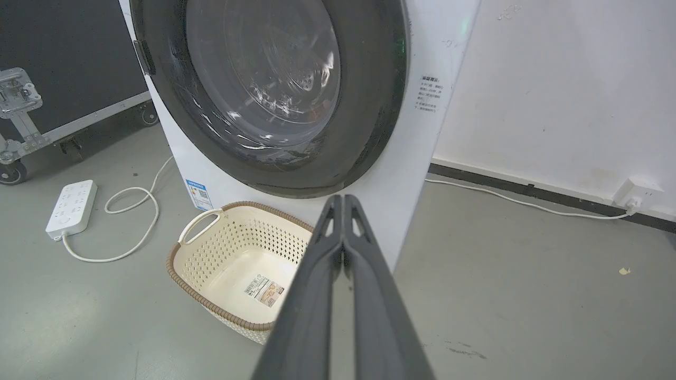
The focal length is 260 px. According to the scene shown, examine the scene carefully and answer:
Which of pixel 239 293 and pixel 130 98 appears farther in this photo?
pixel 130 98

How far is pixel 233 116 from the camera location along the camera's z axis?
53.2 cm

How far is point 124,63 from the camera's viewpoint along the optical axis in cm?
103.4

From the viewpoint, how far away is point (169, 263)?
19.44 inches

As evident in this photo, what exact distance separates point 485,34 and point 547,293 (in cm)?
71.9

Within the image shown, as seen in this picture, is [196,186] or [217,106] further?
[196,186]

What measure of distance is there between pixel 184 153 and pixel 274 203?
10.47 inches

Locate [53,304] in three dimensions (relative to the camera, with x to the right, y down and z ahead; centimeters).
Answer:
(-66.7, 27.4, 56.4)

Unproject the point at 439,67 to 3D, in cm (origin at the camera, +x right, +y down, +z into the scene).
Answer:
(13.2, -15.6, 33.0)

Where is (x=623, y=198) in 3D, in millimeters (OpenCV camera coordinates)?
(949, 33, 806)

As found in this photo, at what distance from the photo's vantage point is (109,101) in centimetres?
102.4

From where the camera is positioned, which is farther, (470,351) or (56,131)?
(56,131)

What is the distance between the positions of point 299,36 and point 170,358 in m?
0.649

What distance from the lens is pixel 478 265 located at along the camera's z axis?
2.314 feet

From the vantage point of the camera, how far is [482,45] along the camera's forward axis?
728mm

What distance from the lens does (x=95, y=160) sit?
1030 millimetres

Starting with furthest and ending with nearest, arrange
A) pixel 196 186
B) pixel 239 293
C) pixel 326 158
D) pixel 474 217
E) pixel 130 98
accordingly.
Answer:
pixel 130 98
pixel 474 217
pixel 196 186
pixel 239 293
pixel 326 158

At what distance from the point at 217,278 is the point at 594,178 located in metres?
1.191

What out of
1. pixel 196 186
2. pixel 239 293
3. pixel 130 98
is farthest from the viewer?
pixel 130 98

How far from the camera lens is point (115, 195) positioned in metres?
0.859

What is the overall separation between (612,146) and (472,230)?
500 millimetres

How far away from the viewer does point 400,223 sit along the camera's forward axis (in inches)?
20.15

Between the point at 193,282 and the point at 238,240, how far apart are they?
0.146m
